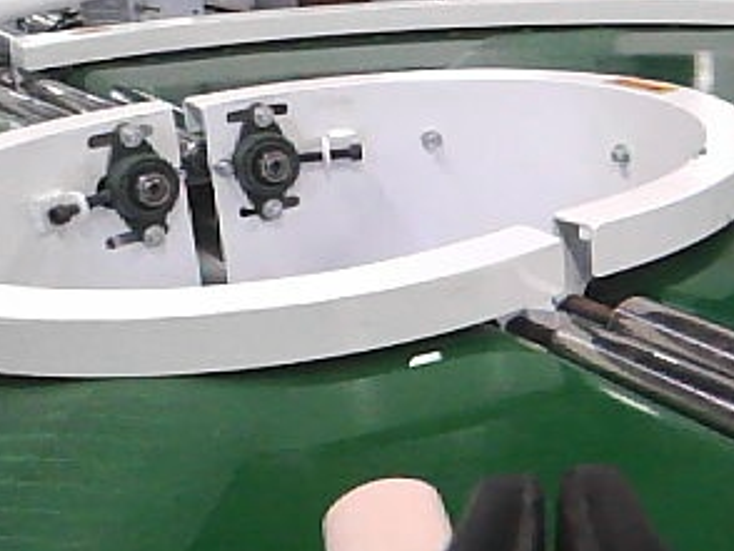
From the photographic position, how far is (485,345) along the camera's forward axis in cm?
64.0

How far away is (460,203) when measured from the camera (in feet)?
3.784

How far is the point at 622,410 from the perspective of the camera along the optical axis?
0.554 metres

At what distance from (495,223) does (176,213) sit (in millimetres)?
284

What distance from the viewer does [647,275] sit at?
0.722 meters

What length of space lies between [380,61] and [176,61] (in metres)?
0.270

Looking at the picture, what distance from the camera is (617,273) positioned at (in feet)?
2.385

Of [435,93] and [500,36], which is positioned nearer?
[435,93]

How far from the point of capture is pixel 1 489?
554 millimetres

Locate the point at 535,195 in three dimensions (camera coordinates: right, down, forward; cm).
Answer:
(15.3, -7.3, 111.2)

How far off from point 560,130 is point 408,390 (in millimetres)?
546

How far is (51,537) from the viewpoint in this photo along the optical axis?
0.512 m

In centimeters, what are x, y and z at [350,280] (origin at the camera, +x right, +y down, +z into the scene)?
(-0.8, 0.2, 64.4)

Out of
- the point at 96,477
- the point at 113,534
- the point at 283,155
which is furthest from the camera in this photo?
the point at 283,155

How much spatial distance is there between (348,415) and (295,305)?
70 mm

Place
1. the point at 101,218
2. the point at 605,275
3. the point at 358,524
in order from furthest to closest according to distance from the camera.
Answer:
the point at 101,218 > the point at 605,275 > the point at 358,524

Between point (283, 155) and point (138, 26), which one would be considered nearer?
point (283, 155)

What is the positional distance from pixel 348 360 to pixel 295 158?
53.3 cm

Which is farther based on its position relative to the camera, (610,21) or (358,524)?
(610,21)

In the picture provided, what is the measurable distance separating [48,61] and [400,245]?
2.000ft

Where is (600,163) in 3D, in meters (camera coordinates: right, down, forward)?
(0.204, -0.099, 1.065)

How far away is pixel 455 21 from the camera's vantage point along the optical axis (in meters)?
1.698

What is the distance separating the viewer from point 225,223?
3.776ft
